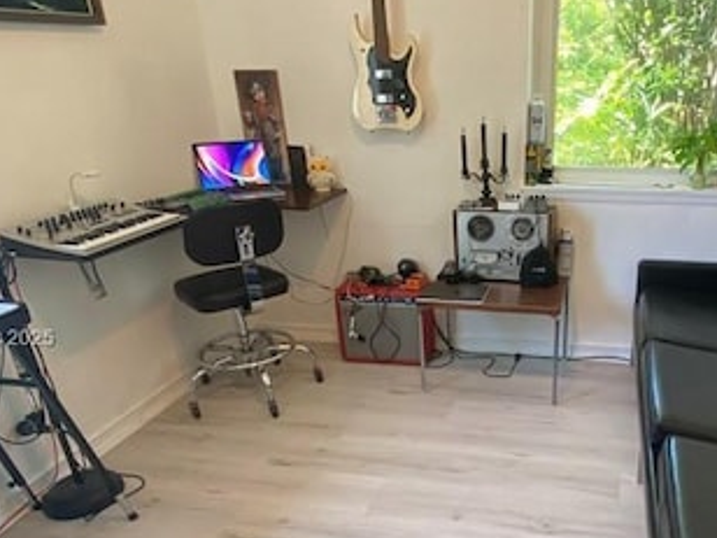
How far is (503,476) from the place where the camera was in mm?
2160

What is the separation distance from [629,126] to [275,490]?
2.14 m

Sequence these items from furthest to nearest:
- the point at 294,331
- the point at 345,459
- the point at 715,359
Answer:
the point at 294,331 > the point at 345,459 > the point at 715,359

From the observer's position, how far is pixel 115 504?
2.31m

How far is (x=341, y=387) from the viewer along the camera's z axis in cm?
296

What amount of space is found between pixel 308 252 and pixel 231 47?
0.99 m

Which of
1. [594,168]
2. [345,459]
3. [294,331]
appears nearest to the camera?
[345,459]

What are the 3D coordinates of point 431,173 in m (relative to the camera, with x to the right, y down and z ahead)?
(0.37, -0.44, 3.03)

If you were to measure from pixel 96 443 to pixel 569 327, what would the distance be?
209cm

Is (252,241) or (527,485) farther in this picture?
(252,241)

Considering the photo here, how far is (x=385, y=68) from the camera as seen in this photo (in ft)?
9.43

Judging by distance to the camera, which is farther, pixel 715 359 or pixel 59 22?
pixel 59 22

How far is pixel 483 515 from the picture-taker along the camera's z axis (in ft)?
6.49

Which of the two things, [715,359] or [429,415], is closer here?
[715,359]

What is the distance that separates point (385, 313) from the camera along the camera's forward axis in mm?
3082

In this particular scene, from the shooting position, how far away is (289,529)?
2065mm

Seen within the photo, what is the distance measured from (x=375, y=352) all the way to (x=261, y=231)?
2.81 feet

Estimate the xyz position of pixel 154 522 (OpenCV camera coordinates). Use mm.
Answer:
(-649, 853, 2202)

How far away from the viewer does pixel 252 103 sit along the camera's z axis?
10.6ft

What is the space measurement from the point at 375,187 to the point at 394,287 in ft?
1.65

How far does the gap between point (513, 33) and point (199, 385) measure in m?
2.12

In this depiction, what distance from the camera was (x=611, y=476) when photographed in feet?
6.80

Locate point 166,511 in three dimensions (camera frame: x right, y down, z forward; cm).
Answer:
(-63, 84, 226)
